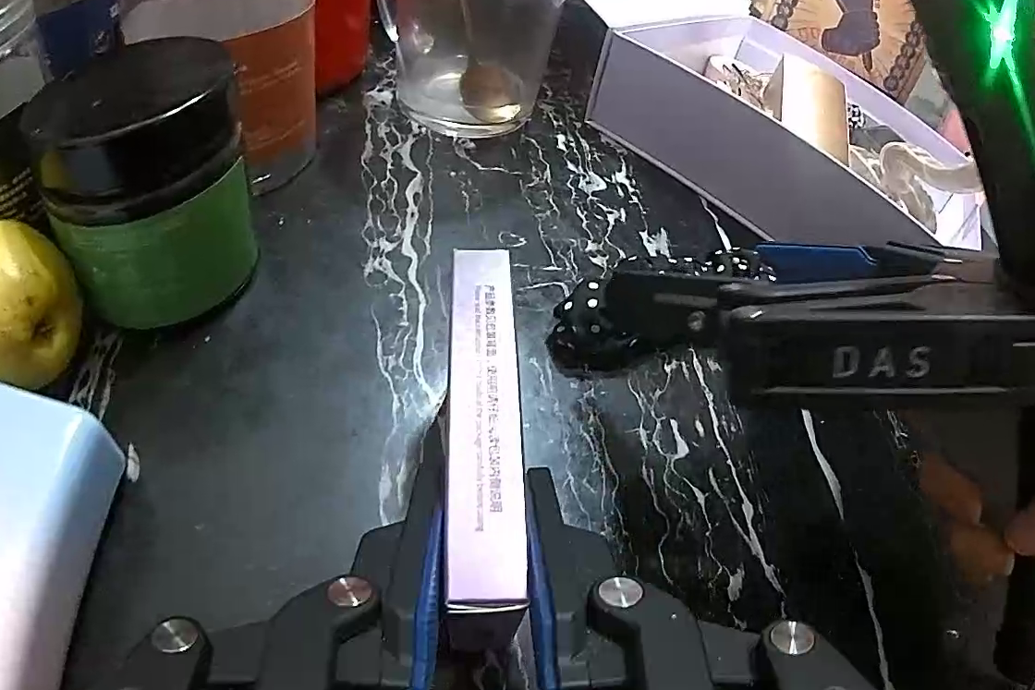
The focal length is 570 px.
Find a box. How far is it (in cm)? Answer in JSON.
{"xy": [482, 446], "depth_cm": 11.1}
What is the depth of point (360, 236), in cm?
21.8
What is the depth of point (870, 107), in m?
0.344
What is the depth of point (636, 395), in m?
0.188
